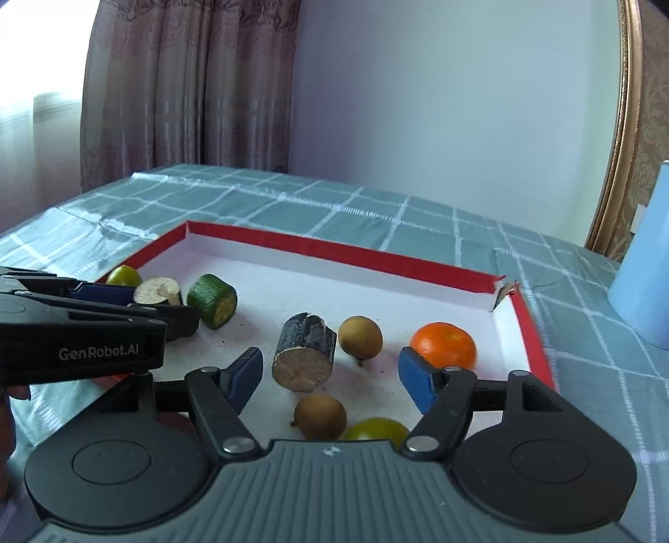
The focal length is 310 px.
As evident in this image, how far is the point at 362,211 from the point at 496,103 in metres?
0.741

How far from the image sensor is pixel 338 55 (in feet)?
3.250

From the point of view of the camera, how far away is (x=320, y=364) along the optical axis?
0.533 feet

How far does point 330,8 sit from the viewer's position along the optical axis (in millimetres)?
902

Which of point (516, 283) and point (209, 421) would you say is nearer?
point (209, 421)

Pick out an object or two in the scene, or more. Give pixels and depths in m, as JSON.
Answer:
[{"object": "red-rimmed white tray", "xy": [335, 255], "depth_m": 0.275}, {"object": "small green fruit", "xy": [376, 430], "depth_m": 0.127}]

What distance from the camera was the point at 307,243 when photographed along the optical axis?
10.95 inches

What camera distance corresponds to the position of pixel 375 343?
0.195 meters

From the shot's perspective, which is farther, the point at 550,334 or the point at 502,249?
the point at 502,249

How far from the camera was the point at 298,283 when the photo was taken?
271 mm

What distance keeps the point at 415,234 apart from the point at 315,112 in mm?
986

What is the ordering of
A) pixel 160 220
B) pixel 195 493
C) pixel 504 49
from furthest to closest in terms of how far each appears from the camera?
pixel 504 49 > pixel 160 220 > pixel 195 493

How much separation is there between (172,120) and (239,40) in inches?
17.64

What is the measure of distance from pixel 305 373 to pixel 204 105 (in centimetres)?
105.9

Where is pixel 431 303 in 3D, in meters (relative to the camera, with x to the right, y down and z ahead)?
(0.087, 0.021, 0.262)

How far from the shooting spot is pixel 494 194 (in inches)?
35.57

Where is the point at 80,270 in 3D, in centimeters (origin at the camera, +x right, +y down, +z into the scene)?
(-26.7, -0.9, 25.4)

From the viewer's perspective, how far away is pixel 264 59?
99.0 cm
